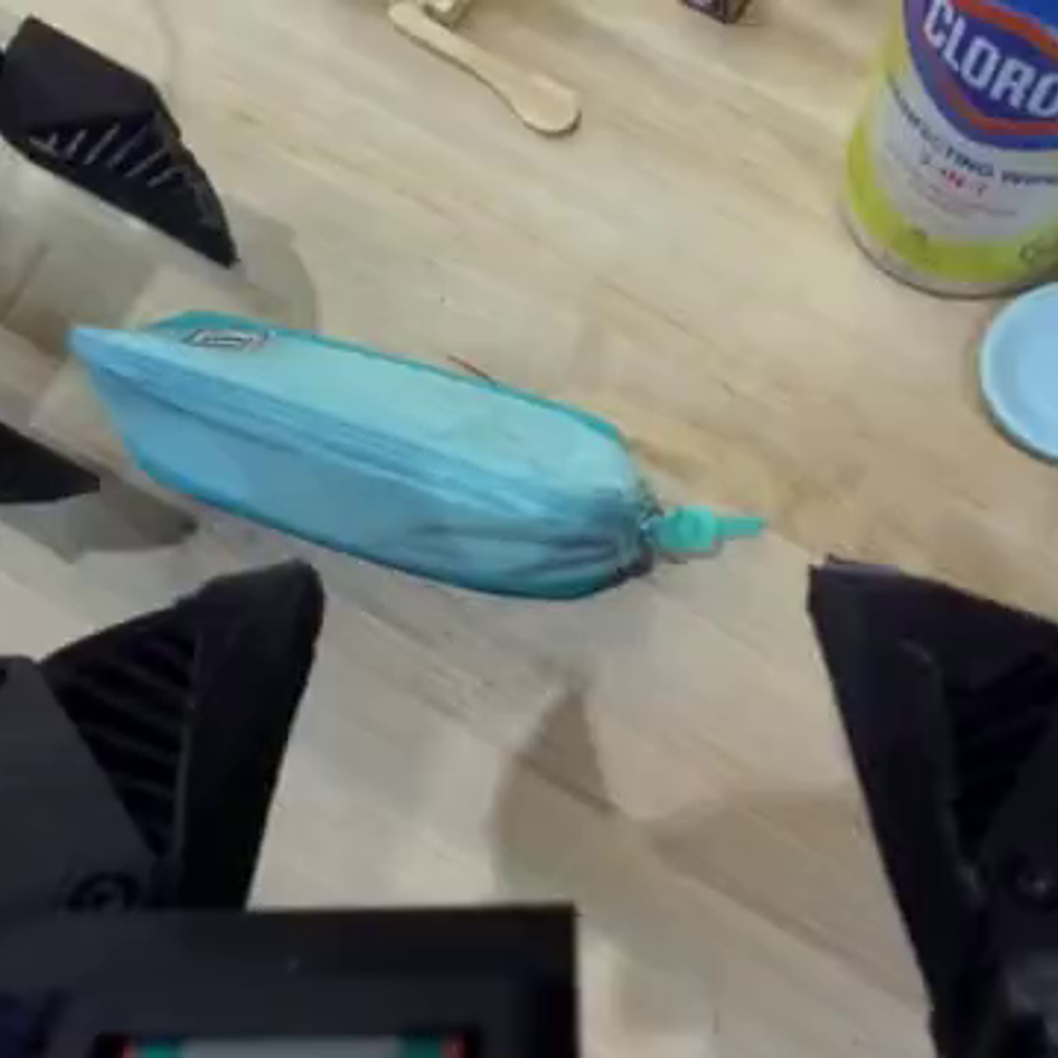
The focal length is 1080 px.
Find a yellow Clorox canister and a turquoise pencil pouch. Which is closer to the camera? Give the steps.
Yellow Clorox canister: pixel (1027, 92), depth ≈ 33.6 cm
Turquoise pencil pouch: pixel (412, 465), depth ≈ 38.7 cm
Compare the depths: 33.6 < 38.7
Closer to the camera: yellow Clorox canister
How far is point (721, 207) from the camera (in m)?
0.491
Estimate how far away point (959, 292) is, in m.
0.466
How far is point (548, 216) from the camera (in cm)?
49.7
